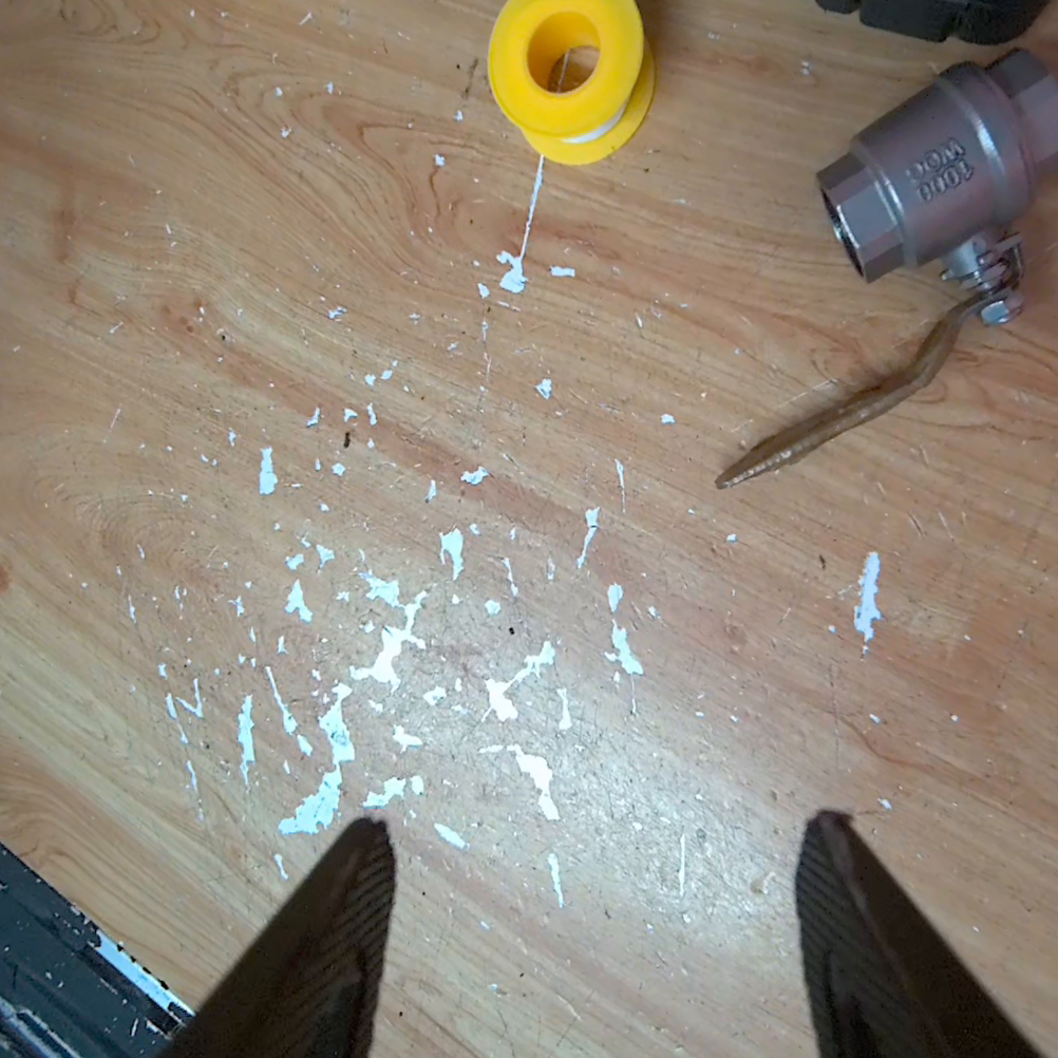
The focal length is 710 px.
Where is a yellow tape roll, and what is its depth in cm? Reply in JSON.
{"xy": [566, 59], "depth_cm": 26.9}
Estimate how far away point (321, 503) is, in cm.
31.1
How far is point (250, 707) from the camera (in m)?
0.321
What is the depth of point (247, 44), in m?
0.325
